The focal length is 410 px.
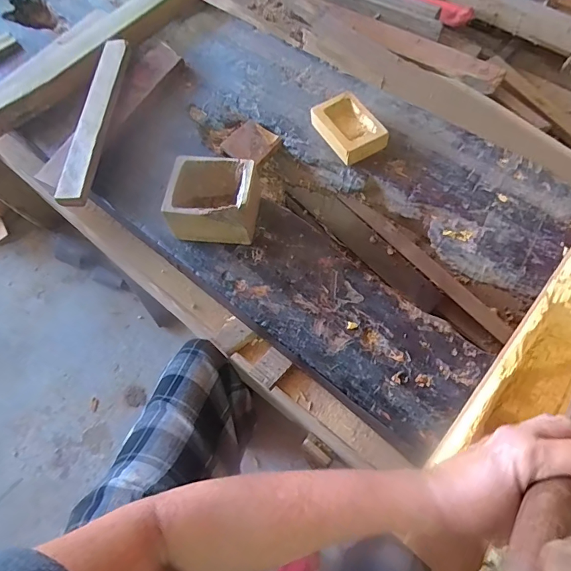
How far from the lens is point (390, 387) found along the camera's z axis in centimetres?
43.1

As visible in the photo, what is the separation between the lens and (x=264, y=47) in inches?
26.24

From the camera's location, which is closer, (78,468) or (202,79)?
(202,79)

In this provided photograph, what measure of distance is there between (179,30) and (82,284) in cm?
87.0

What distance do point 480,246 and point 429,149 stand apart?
0.157 metres

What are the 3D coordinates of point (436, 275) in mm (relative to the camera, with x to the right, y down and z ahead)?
(338, -23, 926)

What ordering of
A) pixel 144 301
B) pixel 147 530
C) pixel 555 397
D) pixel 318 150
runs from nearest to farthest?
pixel 147 530 < pixel 555 397 < pixel 318 150 < pixel 144 301

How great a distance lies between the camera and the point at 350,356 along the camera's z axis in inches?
17.61

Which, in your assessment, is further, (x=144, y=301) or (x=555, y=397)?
(x=144, y=301)

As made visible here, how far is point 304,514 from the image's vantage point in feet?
0.972

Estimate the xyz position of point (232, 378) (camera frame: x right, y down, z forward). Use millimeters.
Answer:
(-87, 154, 680)

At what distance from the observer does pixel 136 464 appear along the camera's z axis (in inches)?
19.15

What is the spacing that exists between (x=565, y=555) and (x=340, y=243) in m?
0.832

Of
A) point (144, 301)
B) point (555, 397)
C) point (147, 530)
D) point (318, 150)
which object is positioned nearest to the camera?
point (147, 530)

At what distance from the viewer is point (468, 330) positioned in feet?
3.028

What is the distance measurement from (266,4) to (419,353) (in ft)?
3.720

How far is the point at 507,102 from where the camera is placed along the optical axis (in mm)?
950

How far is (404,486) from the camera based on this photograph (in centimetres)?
31.5

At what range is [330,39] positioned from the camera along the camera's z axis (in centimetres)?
99.0

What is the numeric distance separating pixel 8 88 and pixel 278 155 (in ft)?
1.411

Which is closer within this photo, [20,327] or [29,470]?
[29,470]

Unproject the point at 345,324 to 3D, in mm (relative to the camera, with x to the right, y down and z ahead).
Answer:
(67, 44, 462)

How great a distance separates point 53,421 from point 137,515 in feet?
3.291
